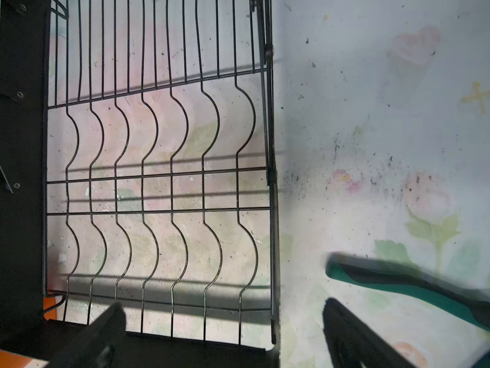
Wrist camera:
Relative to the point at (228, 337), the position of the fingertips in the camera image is higher.
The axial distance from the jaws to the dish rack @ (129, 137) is 19.4 cm.
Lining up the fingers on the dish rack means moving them 10.9 cm to the left and 3.0 cm up.
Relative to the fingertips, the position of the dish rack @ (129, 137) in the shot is higher.
